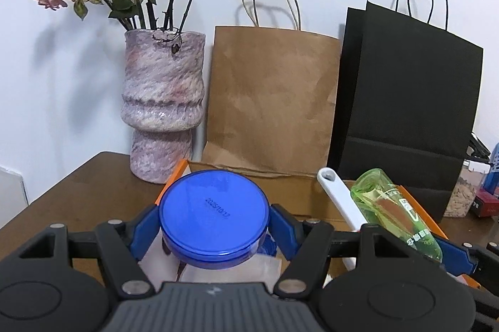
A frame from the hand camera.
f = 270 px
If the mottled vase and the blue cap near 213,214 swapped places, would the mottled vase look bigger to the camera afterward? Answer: yes
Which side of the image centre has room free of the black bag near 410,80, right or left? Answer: left
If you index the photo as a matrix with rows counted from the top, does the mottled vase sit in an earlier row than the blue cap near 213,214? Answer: yes
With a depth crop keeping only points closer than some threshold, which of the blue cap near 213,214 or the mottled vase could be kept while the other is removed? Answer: the blue cap
